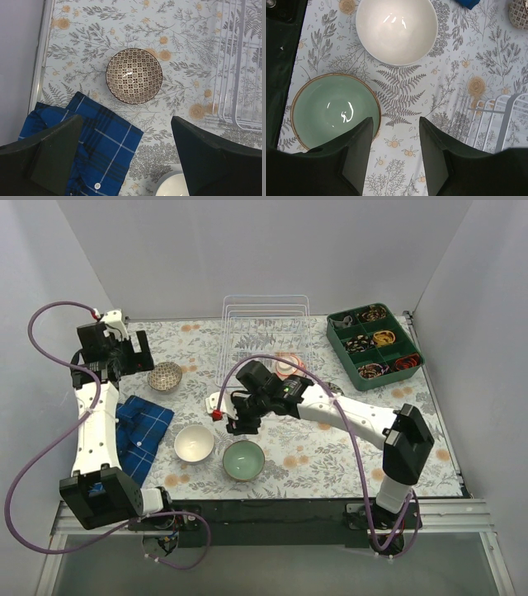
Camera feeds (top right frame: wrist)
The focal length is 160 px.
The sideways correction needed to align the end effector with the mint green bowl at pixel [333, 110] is 10.5cm to the left.
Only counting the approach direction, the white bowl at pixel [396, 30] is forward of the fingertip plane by 19.4cm.
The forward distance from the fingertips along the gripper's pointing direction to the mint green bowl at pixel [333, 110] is 7.8cm.
